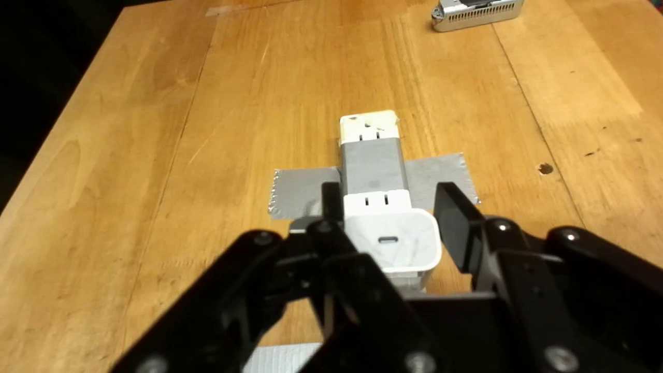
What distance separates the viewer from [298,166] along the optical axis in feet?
1.048

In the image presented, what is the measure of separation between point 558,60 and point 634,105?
0.076 m

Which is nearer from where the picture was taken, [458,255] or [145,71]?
[458,255]

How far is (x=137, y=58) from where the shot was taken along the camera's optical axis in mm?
463

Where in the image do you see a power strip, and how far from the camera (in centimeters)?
(377, 202), 25.2 centimeters

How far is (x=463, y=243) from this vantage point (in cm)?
14.0

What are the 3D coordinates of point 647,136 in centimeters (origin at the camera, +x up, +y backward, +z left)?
(3.9, -28.4, -23.4)

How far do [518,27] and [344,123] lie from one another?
8.92 inches

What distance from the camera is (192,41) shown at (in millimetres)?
466

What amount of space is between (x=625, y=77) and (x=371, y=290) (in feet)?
1.163

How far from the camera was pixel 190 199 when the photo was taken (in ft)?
1.037

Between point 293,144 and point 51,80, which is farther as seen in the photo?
point 51,80

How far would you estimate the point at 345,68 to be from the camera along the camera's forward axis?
388mm

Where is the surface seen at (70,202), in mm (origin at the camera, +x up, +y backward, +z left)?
(-12, -336, 232)

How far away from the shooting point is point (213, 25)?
18.95 inches

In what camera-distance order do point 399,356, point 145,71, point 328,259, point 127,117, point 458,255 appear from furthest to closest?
point 145,71 > point 127,117 > point 458,255 > point 328,259 > point 399,356

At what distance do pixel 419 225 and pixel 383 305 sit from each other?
0.091 meters

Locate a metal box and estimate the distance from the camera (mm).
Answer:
[478, 16], 385 mm

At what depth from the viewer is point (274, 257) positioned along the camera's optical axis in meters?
0.112
